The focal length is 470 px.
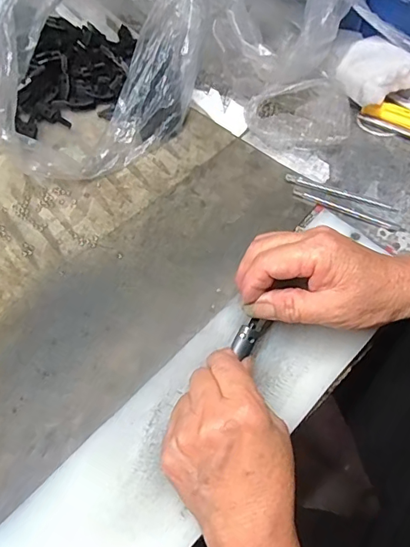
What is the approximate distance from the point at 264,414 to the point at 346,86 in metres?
0.31

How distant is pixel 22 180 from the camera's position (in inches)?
16.60

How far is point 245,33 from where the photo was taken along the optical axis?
0.40 metres

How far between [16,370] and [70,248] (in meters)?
0.11

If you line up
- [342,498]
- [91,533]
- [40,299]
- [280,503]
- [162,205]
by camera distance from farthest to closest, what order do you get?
1. [342,498]
2. [162,205]
3. [40,299]
4. [91,533]
5. [280,503]

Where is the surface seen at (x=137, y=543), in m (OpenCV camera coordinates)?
(-0.041, 0.163, 0.271)

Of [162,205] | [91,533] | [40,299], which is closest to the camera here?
[91,533]

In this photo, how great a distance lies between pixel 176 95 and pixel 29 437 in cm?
30.0

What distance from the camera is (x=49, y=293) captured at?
36.9 cm

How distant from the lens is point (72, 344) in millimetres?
347

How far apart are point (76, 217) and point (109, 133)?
8.4 centimetres

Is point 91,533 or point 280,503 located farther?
point 91,533

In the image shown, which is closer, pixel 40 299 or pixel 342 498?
pixel 40 299

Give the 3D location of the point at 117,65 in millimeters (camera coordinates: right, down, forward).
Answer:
(-83, -195, 462)

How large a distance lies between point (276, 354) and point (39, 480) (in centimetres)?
18.0

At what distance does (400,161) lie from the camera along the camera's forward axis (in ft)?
1.37

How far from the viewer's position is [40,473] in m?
0.30

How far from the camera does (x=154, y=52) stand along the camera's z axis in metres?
0.41

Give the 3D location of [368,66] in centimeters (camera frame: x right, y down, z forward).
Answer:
(14.3, -17.7, 42.3)

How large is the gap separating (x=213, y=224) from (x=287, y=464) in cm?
20.5

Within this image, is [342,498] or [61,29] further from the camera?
[342,498]

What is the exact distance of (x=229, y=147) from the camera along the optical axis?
1.422 ft

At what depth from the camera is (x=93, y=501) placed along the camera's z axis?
11.22 inches
